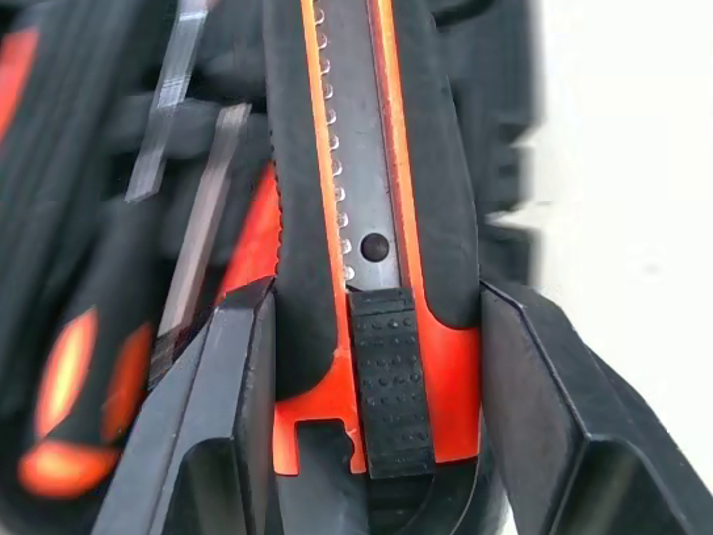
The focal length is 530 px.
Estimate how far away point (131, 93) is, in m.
0.174
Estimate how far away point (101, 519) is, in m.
0.055
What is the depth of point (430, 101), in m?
0.105
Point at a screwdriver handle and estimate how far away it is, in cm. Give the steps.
Position in the image: (99, 362)
Opposite edges: (61, 497), (146, 198)
Span in pixels = sqrt((146 - 61)^2 + (497 - 198)^2) = 311 px
Physical span: about 8.6 cm
Depth = focal length * physical span / span in pixels = 530 * 8.6 / 311 = 14.7 cm
